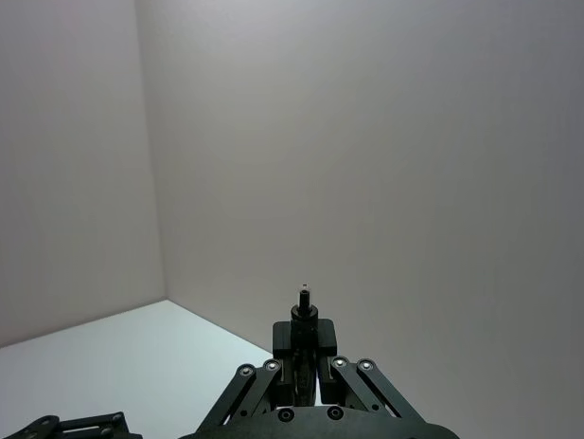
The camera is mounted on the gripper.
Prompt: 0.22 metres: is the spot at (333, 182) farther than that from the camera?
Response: Yes

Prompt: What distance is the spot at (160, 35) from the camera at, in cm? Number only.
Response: 77.6

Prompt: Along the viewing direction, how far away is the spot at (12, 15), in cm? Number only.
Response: 65.4

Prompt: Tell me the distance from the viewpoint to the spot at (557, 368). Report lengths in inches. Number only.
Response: 14.9

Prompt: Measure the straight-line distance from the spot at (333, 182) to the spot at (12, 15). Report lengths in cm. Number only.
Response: 64.0

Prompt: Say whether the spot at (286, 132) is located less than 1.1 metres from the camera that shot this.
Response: Yes

